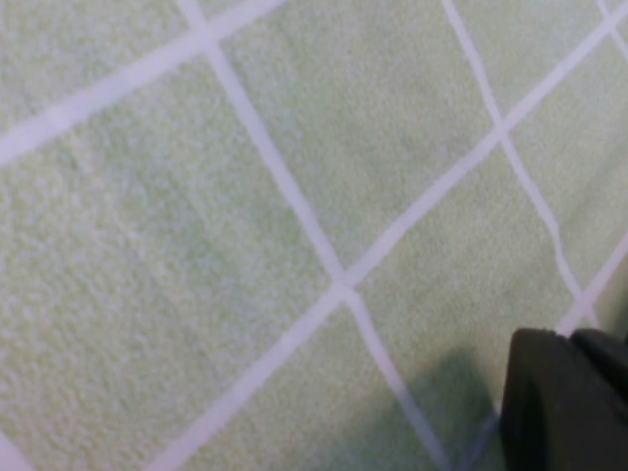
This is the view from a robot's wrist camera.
Find the distance between the surface at (210,68) and the surface at (518,163). No need to be exact.
7 cm
How far from the camera would you say the surface at (518,163) is? No need to be exact.
13 cm
distance from camera to the surface at (447,314)? No need to be exact.
11 cm
Checking: how far is the surface at (210,68) from my camera right now? No need to be exact.
9 cm
Camera-to-surface at (39,309) range? No need to be exact.
7 cm
please estimate depth for the surface at (480,416)
No need to be exact.
12 cm
